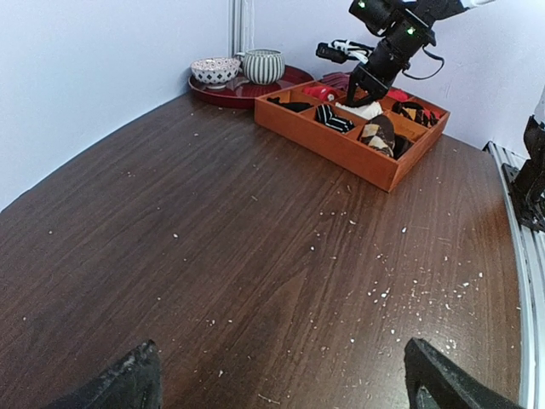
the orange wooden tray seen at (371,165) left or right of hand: right
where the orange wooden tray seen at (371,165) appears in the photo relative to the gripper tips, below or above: above
